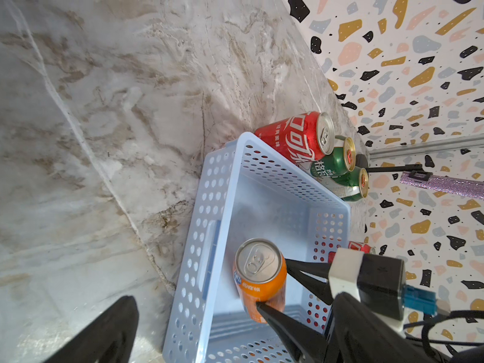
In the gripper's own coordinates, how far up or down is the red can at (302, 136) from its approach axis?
2.5 cm up.
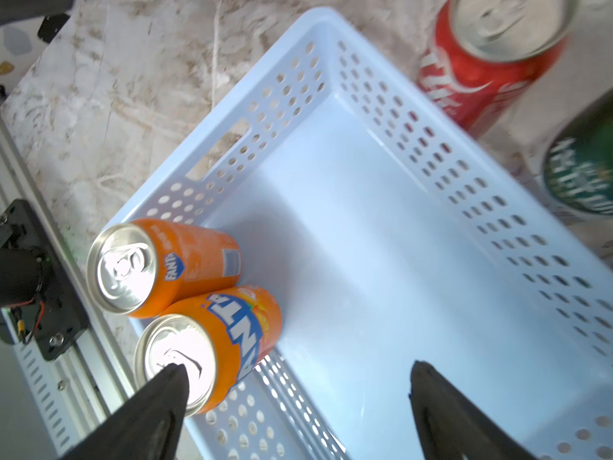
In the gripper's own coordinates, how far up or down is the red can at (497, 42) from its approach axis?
10.8 cm up.
